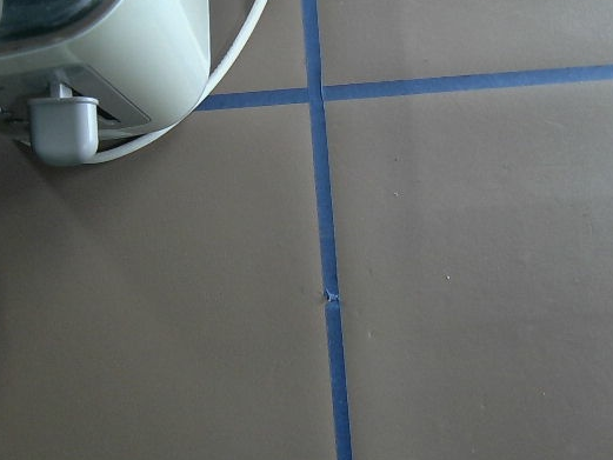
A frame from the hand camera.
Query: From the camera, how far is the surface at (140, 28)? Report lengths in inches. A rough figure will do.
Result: approx. 8 inches
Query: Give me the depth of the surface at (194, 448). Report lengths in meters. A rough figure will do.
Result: approx. 0.35 meters
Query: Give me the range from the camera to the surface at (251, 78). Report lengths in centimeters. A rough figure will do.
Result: approx. 36 centimeters
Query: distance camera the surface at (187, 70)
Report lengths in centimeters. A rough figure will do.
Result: approx. 29 centimeters
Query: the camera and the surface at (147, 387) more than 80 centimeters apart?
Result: no
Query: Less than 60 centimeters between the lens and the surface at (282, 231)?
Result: yes
